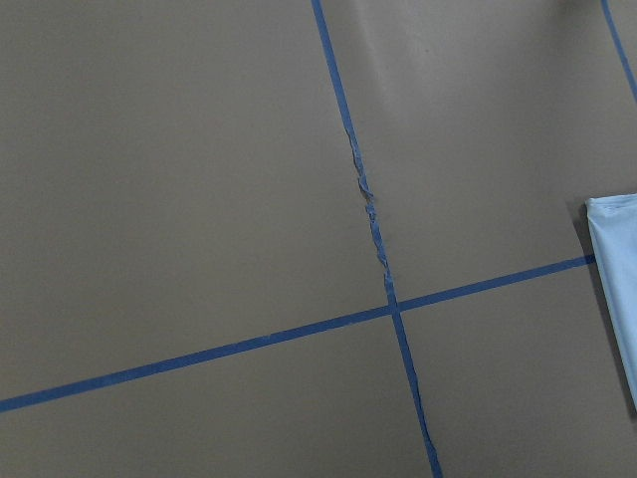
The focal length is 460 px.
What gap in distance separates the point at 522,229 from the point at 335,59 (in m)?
0.288

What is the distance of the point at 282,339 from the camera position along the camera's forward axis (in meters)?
0.457

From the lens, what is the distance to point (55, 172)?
1.462 ft

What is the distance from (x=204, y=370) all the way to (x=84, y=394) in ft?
0.349

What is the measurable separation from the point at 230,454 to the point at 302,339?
0.406 feet

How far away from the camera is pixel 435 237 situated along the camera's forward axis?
508 millimetres

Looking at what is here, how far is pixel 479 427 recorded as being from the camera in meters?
0.478

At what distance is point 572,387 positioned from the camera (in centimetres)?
50.6

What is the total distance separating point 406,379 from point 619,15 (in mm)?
569

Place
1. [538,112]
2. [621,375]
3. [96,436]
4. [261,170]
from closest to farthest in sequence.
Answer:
[96,436] → [261,170] → [621,375] → [538,112]

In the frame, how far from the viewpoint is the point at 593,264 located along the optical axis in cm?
54.2

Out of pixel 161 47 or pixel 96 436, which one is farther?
pixel 161 47

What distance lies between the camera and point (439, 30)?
561 millimetres

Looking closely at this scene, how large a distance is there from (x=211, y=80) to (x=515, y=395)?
1.529ft

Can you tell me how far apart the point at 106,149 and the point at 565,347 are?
0.530 m

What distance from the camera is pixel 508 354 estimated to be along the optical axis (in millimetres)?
499

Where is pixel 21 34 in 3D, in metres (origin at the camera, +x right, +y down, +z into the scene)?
(-0.301, -0.210, 0.464)

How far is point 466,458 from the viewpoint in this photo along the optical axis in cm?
46.9

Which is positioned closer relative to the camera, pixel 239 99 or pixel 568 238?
pixel 239 99

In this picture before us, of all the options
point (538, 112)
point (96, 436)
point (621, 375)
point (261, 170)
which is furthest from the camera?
point (538, 112)

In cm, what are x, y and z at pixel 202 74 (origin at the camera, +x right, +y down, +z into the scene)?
(-12.4, -17.9, 49.3)

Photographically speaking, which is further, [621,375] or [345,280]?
[621,375]

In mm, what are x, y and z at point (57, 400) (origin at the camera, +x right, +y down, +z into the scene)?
(-232, 141, 410)
